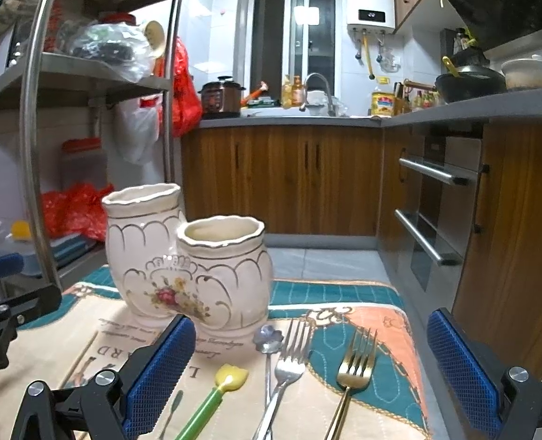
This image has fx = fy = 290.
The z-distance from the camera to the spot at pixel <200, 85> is 1.912 metres.
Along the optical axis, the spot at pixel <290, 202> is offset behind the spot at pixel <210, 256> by 1.458 metres.
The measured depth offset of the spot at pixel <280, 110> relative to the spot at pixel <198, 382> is 1.860 metres.
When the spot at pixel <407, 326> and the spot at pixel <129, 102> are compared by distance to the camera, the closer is the spot at pixel <407, 326>.
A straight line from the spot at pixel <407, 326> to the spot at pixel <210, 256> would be 0.206 metres long.
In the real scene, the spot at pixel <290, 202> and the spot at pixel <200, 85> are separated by 1.108 metres, point to point.
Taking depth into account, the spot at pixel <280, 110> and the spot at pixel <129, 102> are 1.347 metres apart.
